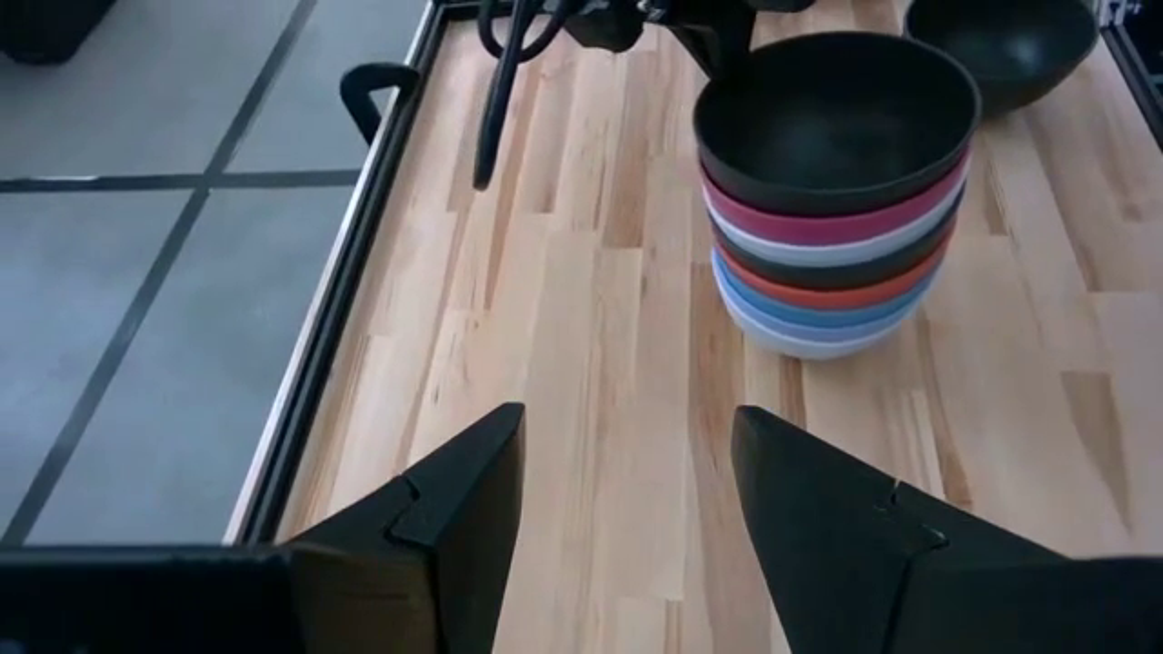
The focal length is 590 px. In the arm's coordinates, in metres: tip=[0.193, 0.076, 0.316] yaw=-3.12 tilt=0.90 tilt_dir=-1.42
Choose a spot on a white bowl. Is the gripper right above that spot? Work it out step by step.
White bowl: pixel (854, 253)
Going straight down, the gripper lands at: (686, 616)
Error right in the image ≈ 0.110 m
Error up in the image ≈ 0.162 m
Image right, in the arm's axes = (cos(yaw), sin(yaw)) = (cos(-3.12), sin(-3.12)) = (-1.000, -0.022)
Image up, in the arm's axes = (-sin(yaw), cos(yaw)) = (0.022, -1.000)
Move = error right × image right + error up × image up = 0.110 × (-1.000, -0.022) + 0.162 × (0.022, -1.000) = (-0.106, -0.164) m
Goal = tip + move = (0.193, 0.076) + (-0.106, -0.164) = (0.087, -0.088) m
Distance to move = √((-0.106)² + (-0.164)²) = 0.195 m
Lined up (within 0.02 m)? 0.195 ≥ 0.02, so no
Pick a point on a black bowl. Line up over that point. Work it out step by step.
Black bowl: pixel (838, 124)
Going straight down, the gripper lands at: (686, 616)
Error right in the image ≈ 0.125 m
Error up in the image ≈ 0.269 m
Image right, in the arm's axes = (cos(yaw), sin(yaw)) = (cos(-3.12), sin(-3.12)) = (-1.000, -0.022)
Image up, in the arm's axes = (-sin(yaw), cos(yaw)) = (0.022, -1.000)
Move = error right × image right + error up × image up = 0.125 × (-1.000, -0.022) + 0.269 × (0.022, -1.000) = (-0.119, -0.272) m
Goal = tip + move = (0.193, 0.076) + (-0.119, -0.272) = (0.074, -0.196) m
Distance to move = √((-0.119)² + (-0.272)²) = 0.297 m
Already lined up (within 0.02 m)? 0.297 ≥ 0.02, so no
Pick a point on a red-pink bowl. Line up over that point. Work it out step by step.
Red-pink bowl: pixel (796, 229)
Going straight down, the gripper lands at: (686, 616)
Error right in the image ≈ 0.079 m
Error up in the image ≈ 0.172 m
Image right, in the arm's axes = (cos(yaw), sin(yaw)) = (cos(-3.12), sin(-3.12)) = (-1.000, -0.022)
Image up, in the arm's axes = (-sin(yaw), cos(yaw)) = (0.022, -1.000)
Move = error right × image right + error up × image up = 0.079 × (-1.000, -0.022) + 0.172 × (0.022, -1.000) = (-0.075, -0.174) m
Goal = tip + move = (0.193, 0.076) + (-0.075, -0.174) = (0.118, -0.098) m
Distance to move = √((-0.075)² + (-0.174)²) = 0.189 m
Already lined up (within 0.02 m)? 0.189 ≥ 0.02, so no
